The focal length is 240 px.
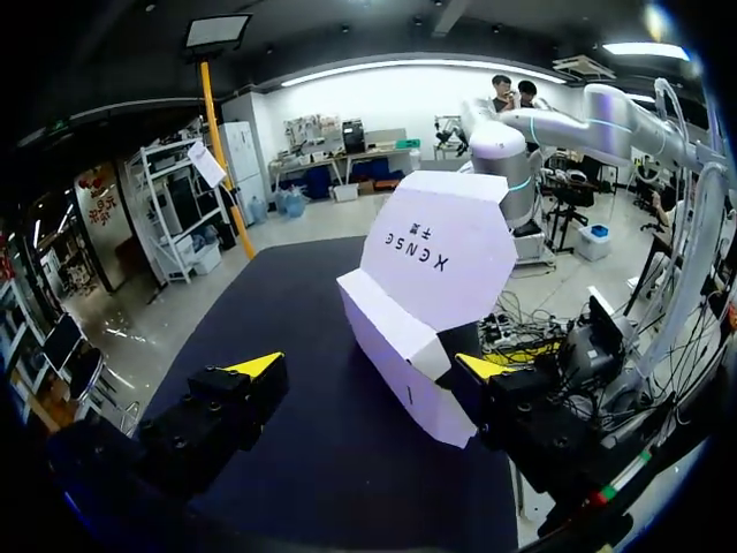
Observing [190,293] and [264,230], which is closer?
[190,293]

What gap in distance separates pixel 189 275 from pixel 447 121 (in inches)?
189.16

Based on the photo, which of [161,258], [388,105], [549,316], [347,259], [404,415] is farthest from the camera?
[388,105]

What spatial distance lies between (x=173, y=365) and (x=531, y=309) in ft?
5.998

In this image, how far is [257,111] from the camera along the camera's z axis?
146.11 inches

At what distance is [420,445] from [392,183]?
4.346 meters

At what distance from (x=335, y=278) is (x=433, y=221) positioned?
415mm

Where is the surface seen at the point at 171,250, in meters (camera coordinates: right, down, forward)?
(-2.526, -0.249, 2.307)

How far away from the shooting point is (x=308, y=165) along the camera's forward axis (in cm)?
414.4

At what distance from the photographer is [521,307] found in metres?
1.406

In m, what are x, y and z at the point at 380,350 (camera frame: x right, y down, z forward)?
(0.012, 0.097, 0.282)

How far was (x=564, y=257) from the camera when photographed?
5.816 ft

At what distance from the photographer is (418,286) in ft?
0.833

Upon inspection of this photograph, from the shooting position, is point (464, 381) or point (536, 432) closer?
point (536, 432)

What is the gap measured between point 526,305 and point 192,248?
362.3 cm

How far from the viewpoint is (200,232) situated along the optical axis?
2.788m

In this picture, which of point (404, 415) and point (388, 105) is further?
point (388, 105)

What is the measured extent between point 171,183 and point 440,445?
349.8 cm

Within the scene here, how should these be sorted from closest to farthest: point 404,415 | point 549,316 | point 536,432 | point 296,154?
point 536,432, point 404,415, point 549,316, point 296,154

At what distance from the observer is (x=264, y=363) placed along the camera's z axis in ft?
0.308

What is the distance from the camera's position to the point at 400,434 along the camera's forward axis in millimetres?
277

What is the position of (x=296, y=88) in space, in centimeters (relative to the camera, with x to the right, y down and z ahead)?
(-153.2, -376.3, 381.9)

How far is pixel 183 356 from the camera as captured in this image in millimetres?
437
